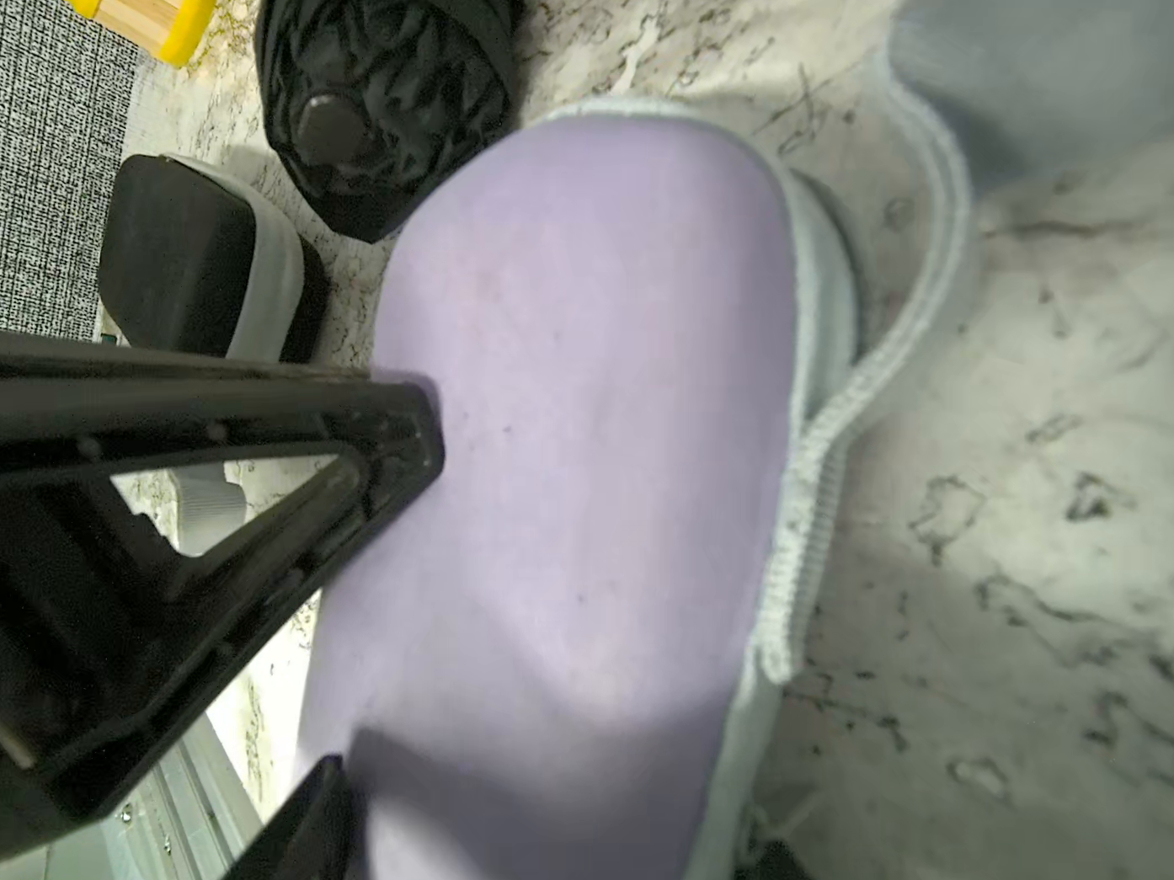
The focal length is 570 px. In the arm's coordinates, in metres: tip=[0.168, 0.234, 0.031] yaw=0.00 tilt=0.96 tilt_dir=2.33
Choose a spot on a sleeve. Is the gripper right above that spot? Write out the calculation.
Sleeve: pixel (571, 505)
Where the gripper would land: (521, 793)
Offset right in the picture ≈ 0.022 m
Offset up in the picture ≈ 0.042 m
Picture right, in the arm's axes = (cos(yaw), sin(yaw)) = (cos(0.00), sin(0.00)) = (1.000, 0.000)
Picture up, in the arm's axes = (-sin(yaw), cos(yaw)) = (0.000, 1.000)
Move = offset right × picture right + offset up × picture up = 0.022 × (1.000, 0.000) + 0.042 × (0.000, 1.000) = (0.022, 0.042) m
New position = tip + move = (0.168, 0.234) + (0.022, 0.042) = (0.190, 0.276) m
Distance to move = √(0.022² + 0.042²) = 0.047 m
Lined up (within 0.02 m)? 0.047 ≥ 0.02, so no
